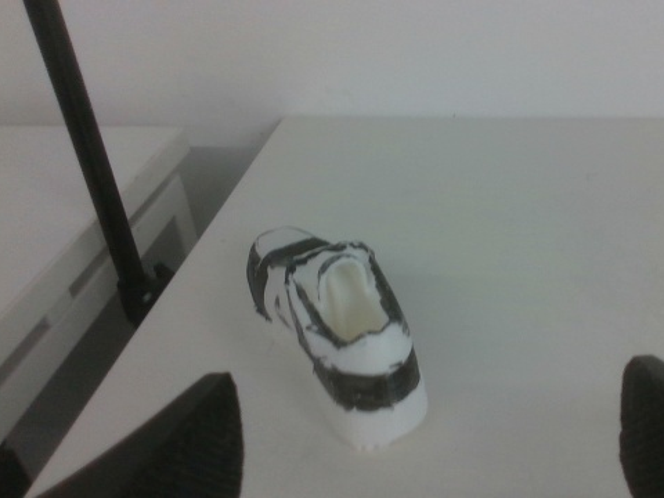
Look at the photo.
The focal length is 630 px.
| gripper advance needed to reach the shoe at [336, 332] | 15 cm |
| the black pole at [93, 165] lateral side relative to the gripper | left |
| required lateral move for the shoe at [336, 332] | left |
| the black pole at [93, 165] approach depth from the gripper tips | 32 cm |
